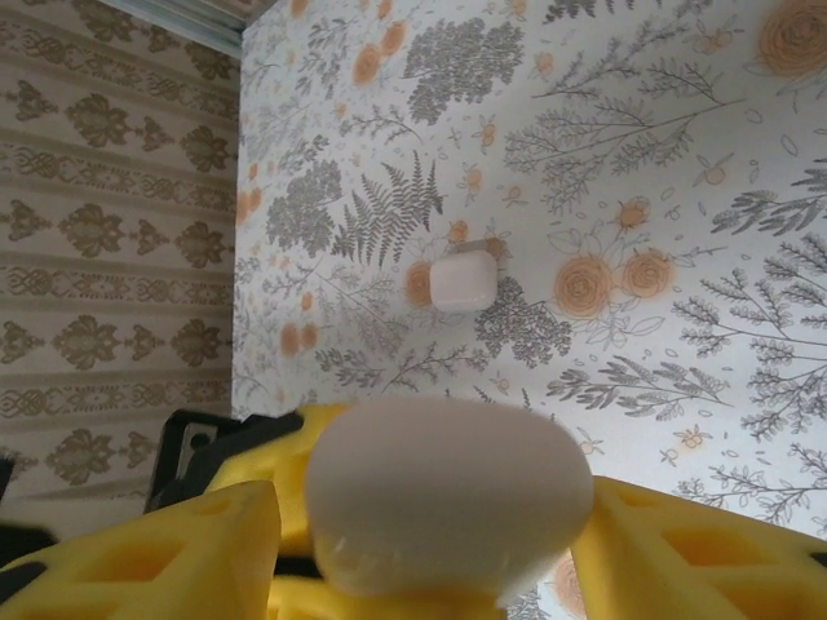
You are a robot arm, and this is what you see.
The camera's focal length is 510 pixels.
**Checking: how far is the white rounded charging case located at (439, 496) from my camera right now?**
77 mm

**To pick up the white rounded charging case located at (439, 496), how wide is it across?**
31 mm

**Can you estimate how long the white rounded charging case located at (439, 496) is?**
46 mm

